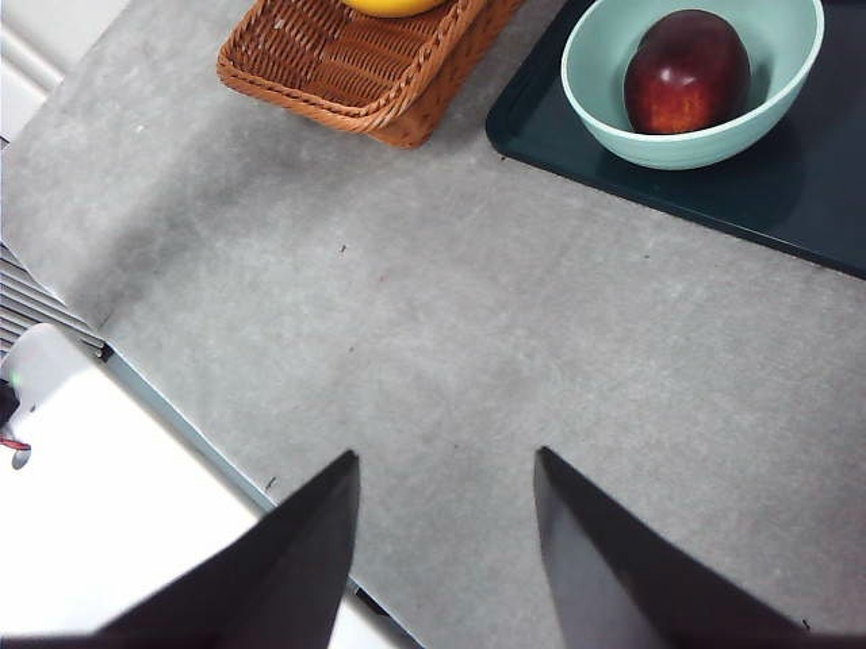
[request] How far to the side of the end effector does the bowl at 596,81 lie? Use a full sentence.
[reply] Seen from the wrist camera, the bowl at 596,81 is offset from the fingertips by 8.5 cm right.
[request] How far should I advance the hand so its fingertips are level with the bowl at 596,81? Use a full sentence.
[reply] Moving straight along its axis, the tool tip reaches the level of the bowl at 596,81 after 26.5 cm.
[request] In the tool frame, what's the up-or-down component of the offset to the bowl at 596,81 from the tool axis? Use a full sentence.
[reply] In the eye-in-hand camera, the up/down gap between the gripper's aim and the bowl at 596,81 is 7.4 cm up.
